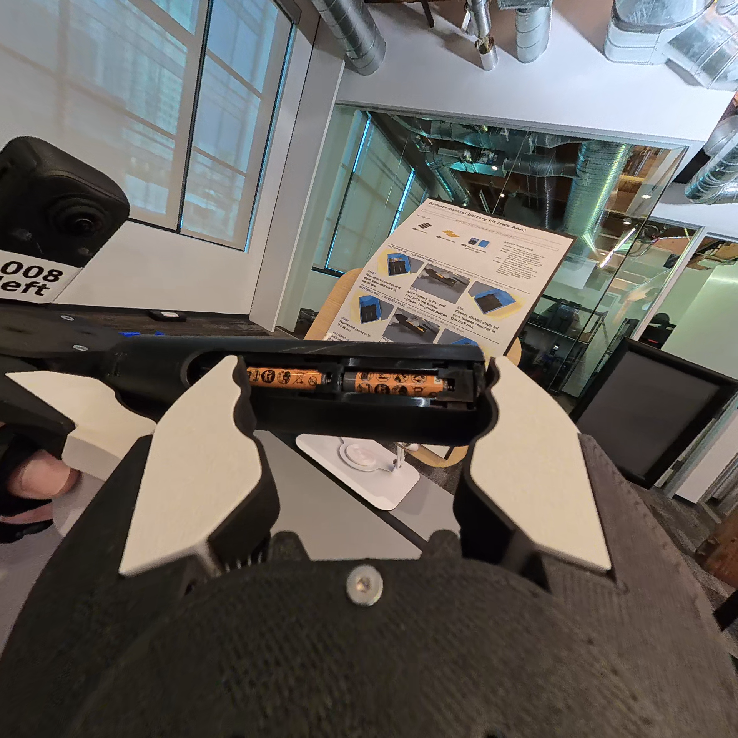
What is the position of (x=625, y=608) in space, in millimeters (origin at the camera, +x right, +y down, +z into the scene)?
(42, 39, 51)

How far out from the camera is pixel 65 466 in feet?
0.41

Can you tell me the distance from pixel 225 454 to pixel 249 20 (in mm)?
3887

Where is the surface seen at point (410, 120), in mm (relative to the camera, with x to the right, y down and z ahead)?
(462, -2784, 3464)

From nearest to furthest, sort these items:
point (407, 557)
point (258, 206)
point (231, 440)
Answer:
1. point (231, 440)
2. point (407, 557)
3. point (258, 206)

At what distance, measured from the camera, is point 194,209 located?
9.256 ft

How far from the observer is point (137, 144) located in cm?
231.0

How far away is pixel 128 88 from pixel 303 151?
1.43 metres

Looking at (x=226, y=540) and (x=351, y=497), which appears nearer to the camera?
(x=226, y=540)

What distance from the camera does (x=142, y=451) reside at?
8.0 cm

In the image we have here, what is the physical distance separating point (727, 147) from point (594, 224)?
2.72m

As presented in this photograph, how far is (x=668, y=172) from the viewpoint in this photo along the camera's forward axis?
2.04 metres

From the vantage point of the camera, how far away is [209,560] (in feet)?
0.20

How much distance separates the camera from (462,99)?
2.49 metres

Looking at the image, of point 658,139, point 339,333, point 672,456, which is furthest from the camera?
point 658,139

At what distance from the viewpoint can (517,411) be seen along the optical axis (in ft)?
0.30

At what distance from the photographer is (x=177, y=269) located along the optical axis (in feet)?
9.38

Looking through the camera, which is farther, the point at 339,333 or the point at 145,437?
the point at 339,333

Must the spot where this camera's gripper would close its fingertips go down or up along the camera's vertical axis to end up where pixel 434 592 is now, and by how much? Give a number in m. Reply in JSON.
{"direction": "down", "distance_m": 0.042}

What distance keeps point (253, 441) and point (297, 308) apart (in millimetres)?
3953

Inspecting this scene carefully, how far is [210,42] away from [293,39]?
803mm

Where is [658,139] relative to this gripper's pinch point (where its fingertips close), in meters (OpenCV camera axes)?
(1.859, -1.464, 1.841)

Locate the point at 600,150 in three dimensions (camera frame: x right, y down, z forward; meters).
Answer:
(2.227, -2.094, 2.973)

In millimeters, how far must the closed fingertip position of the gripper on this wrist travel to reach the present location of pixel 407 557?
419

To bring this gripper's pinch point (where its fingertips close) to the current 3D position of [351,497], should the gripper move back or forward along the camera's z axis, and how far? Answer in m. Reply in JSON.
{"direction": "forward", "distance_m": 0.365}

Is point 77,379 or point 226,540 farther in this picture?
point 77,379

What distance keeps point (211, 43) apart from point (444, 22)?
6.045ft
